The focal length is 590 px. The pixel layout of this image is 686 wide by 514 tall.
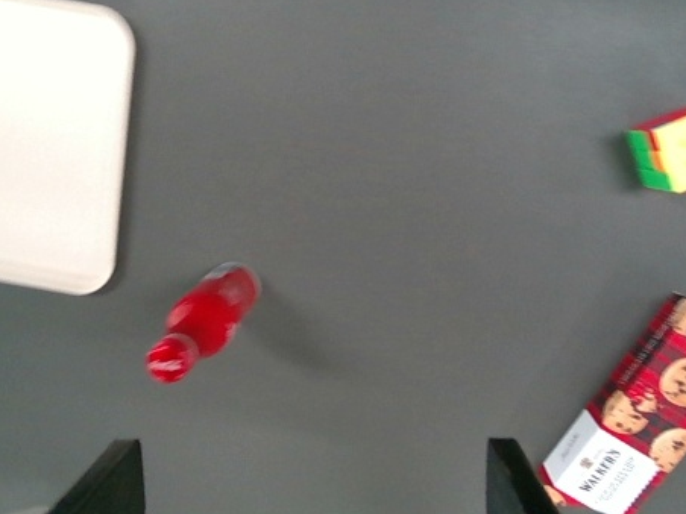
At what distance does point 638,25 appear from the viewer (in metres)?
0.510

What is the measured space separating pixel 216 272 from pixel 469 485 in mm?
343

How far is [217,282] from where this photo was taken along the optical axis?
51.0cm

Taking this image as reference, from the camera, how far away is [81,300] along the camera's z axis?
583 millimetres

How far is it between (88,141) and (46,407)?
281 mm

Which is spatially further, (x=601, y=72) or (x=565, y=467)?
(x=565, y=467)

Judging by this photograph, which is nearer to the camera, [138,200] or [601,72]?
[601,72]

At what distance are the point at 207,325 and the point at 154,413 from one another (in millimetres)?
218

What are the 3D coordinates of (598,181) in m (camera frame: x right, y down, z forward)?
(0.238, -0.071, 0.540)

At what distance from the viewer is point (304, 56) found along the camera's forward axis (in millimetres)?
526

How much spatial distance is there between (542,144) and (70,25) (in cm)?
44.4

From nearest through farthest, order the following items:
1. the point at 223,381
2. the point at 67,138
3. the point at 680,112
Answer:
1. the point at 680,112
2. the point at 67,138
3. the point at 223,381

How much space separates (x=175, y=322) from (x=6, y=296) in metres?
0.255

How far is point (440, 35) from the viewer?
1.698 feet

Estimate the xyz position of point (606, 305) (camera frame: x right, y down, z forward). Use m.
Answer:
(0.255, 0.047, 0.565)

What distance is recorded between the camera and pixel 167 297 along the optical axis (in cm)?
57.9

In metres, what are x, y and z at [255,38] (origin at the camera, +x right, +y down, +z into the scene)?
(-0.079, -0.197, 0.524)

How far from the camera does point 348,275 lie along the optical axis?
1.861 ft

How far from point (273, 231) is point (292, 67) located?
15.2 cm

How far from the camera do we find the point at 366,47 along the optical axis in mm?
522

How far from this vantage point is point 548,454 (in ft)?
1.971

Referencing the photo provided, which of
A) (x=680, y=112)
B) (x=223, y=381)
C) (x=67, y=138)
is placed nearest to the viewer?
(x=680, y=112)
